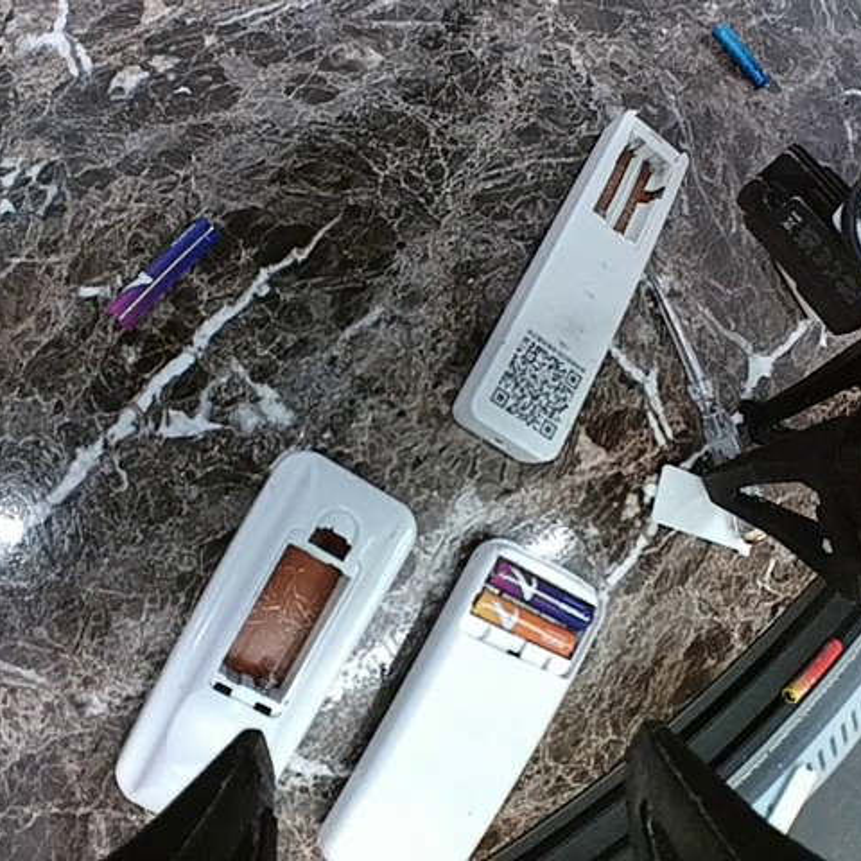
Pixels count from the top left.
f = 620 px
the blue battery seen at (x=739, y=54) target offset from the jaw tips (centimeters; use signs: + is right and up and forward): +16.1, +16.8, +26.5
fingertips to the purple battery seen at (x=160, y=273) (centimeters): 16.0
Euclidean distance to the orange battery seen at (x=528, y=623) from fingertips (centimeters): 11.4
